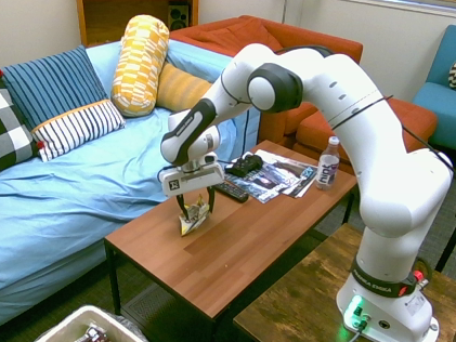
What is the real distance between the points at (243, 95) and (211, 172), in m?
0.402
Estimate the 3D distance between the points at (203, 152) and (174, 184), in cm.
18.1
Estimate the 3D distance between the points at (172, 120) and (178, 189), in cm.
22.1
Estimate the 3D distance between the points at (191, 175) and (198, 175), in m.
0.025
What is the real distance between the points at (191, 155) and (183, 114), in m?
0.150
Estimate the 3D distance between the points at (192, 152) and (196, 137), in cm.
7.6
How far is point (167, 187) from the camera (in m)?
1.336
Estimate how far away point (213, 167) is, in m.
1.348
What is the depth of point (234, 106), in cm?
102.6
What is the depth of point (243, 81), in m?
0.968
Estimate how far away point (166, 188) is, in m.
1.336
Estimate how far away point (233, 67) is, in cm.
98.3
